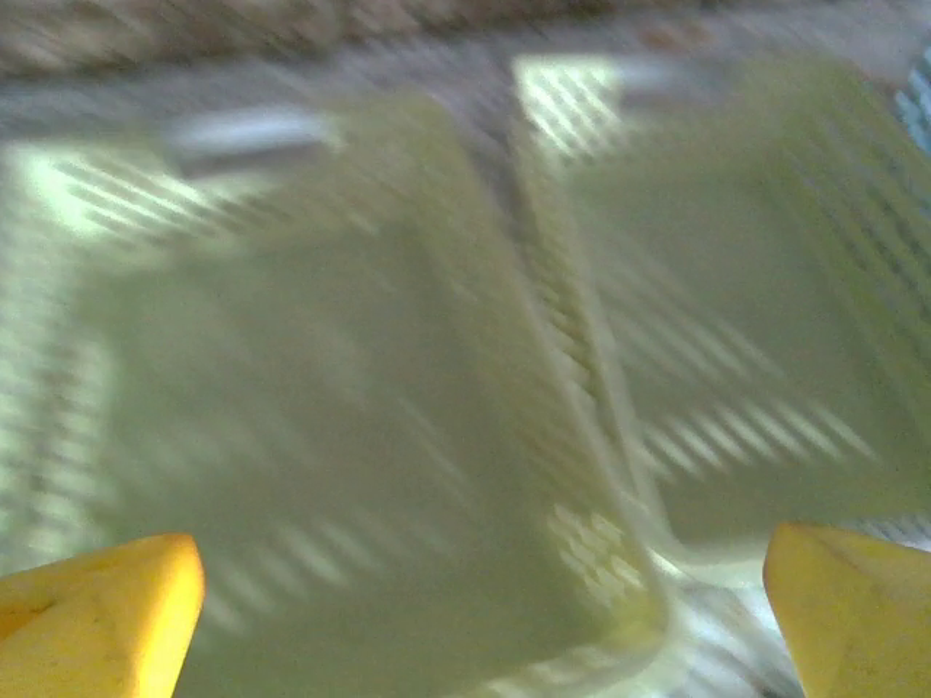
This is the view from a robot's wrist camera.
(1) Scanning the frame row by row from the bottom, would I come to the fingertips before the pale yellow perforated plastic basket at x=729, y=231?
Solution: Yes.
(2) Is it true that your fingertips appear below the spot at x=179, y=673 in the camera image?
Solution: No.
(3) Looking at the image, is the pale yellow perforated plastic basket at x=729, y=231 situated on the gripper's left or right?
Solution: Right.
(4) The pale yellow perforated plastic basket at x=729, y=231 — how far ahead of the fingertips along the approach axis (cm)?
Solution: 29.7 centimetres.
